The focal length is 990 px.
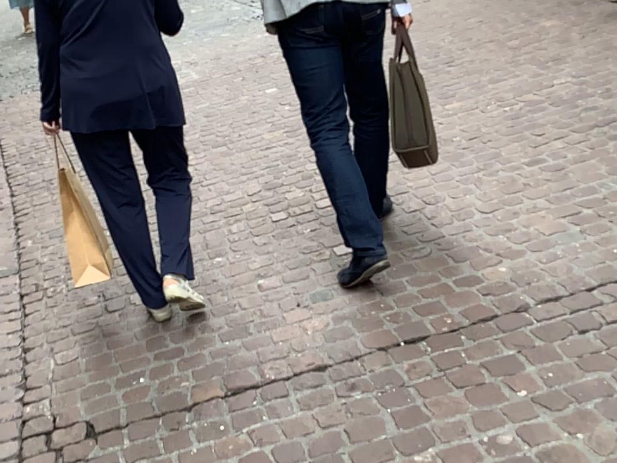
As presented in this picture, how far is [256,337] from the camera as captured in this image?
10.6 ft

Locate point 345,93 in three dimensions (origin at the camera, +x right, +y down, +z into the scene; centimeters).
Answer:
(12, -47, 338)

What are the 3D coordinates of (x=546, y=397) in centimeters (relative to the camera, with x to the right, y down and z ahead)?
(59, 42, 262)

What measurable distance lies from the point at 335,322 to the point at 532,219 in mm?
879

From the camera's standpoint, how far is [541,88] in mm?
5084

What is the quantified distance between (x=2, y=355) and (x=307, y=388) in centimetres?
124

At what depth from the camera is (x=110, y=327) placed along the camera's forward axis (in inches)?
139

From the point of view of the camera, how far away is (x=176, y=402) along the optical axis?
9.69ft

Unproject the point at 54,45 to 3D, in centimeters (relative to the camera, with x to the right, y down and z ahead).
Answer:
(-82, -60, 312)

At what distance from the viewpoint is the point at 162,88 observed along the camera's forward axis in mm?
3156

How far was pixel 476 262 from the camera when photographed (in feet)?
11.2

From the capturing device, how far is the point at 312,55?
334cm

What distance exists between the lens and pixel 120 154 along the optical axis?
331cm

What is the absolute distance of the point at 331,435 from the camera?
265 centimetres
